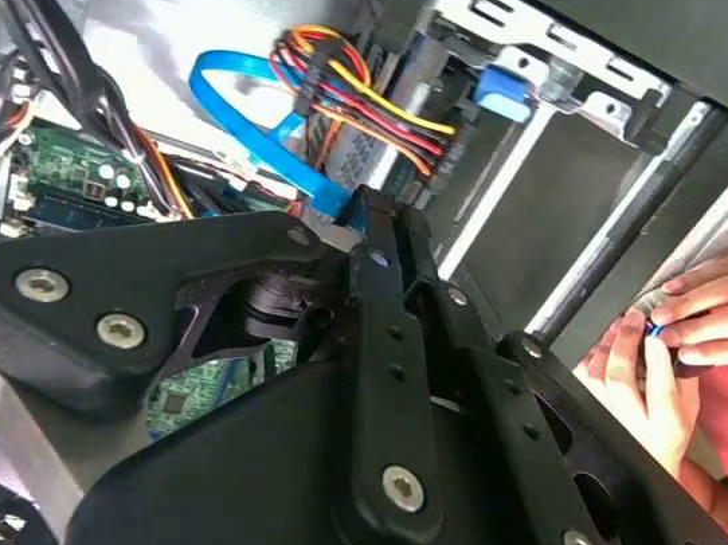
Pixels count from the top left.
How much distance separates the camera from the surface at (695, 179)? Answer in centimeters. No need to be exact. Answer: 17 cm
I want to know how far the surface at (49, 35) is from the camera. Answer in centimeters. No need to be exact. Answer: 16 cm
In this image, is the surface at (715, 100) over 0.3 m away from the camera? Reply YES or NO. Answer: NO
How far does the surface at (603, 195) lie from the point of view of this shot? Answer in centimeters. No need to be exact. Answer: 20 cm
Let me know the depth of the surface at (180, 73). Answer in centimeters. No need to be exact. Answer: 29 cm
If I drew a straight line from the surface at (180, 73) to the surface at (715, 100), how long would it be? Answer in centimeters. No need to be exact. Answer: 25 cm
